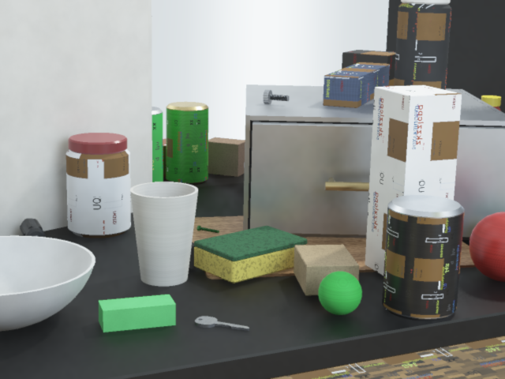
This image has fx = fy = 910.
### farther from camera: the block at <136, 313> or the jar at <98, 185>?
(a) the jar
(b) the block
a

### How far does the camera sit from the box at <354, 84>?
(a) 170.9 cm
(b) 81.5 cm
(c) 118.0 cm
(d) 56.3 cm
c

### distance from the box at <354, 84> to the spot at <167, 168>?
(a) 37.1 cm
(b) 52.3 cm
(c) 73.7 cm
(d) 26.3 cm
a

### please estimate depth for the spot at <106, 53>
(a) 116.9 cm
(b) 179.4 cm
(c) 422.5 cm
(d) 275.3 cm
a

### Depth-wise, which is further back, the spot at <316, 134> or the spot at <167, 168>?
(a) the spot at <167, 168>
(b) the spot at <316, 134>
a

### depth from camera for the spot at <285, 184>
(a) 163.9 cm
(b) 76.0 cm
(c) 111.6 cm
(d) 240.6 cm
c

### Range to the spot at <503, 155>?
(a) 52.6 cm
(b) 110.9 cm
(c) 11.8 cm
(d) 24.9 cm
b

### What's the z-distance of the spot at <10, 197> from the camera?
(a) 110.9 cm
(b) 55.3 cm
a

